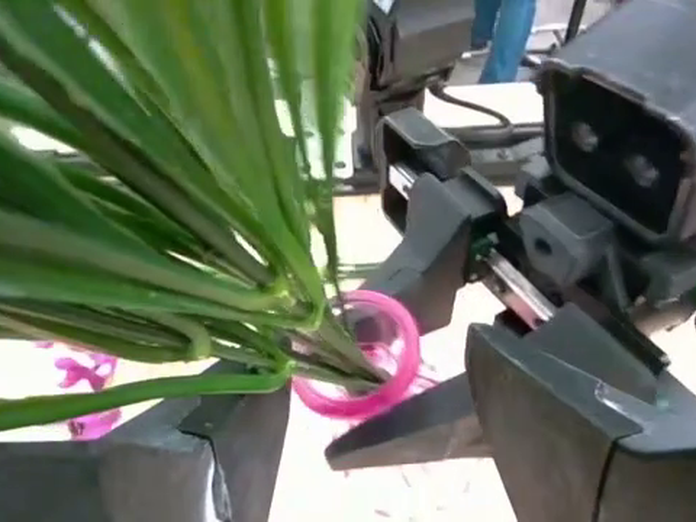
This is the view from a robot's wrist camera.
Prompt: How far is pixel (653, 47) located from the green stems located at (158, 218) in cm?
Response: About 11.4 cm apart.

Prompt: Distance of pixel (94, 335) from the lens in cm?
Response: About 7.1 cm.

Prompt: I need to know if the green stems located at (158, 218) is closer than 3 cm to the camera. (yes/no)
Response: no

Prompt: Which is the closer of the two, pixel (6, 480) or pixel (166, 206)?
Response: That's pixel (6, 480).

Prompt: Compare the depth of pixel (96, 463) and pixel (364, 64). Which is farther?
Response: Farther: pixel (364, 64)

Prompt: Am I right that pixel (186, 57) is closer to the camera than pixel (653, 47), or not? (yes/no)
Response: yes

Prompt: Distance between pixel (6, 480) and pixel (94, 335) please
Answer in cm.
Response: It's about 3.9 cm.

Prompt: How far is pixel (96, 463) to pixel (166, 206) in cm?
Response: ~3.7 cm

